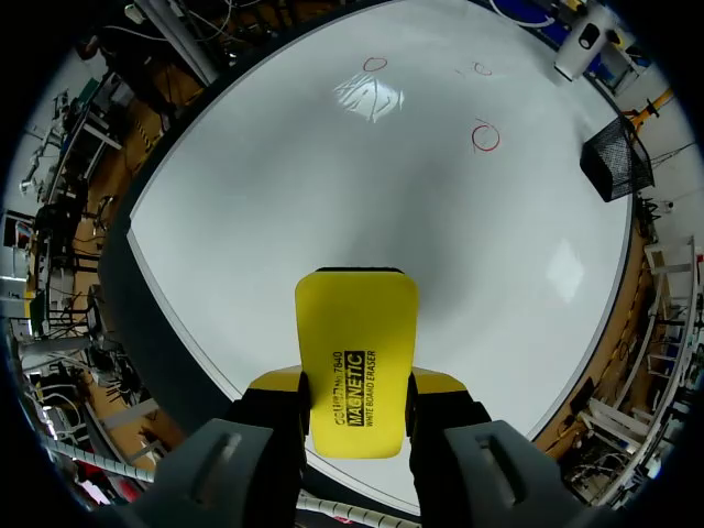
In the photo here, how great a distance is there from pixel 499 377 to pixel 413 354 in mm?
149

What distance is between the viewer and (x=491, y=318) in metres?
0.171

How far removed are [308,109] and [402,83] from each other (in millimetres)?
109

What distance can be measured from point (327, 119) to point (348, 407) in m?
0.237

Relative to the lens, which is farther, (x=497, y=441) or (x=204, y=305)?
(x=204, y=305)

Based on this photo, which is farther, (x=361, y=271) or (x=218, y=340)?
(x=218, y=340)

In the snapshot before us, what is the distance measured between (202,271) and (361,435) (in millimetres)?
202

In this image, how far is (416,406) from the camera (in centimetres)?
6.9

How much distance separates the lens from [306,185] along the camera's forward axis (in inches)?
7.51

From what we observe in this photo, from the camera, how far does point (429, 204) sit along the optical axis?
0.597 ft

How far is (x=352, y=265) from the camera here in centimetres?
18.3

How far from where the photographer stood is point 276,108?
0.665 feet

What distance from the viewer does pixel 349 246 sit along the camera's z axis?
0.184 metres

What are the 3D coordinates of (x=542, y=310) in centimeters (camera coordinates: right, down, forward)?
(17.6, 3.9, 16.7)

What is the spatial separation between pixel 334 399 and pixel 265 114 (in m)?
0.272

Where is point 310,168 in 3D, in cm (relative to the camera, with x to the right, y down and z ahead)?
(-4.2, -9.0, 19.2)

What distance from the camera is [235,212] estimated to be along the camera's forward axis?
19.4cm

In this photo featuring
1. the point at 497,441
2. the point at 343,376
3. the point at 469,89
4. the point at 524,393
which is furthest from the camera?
the point at 469,89

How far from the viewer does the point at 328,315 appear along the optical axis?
0.275 ft

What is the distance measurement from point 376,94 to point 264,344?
0.272m

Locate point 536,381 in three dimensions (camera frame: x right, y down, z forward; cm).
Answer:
(17.9, 11.2, 16.1)

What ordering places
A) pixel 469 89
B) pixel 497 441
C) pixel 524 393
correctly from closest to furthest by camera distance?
pixel 497 441, pixel 524 393, pixel 469 89

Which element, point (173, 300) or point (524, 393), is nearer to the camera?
point (524, 393)
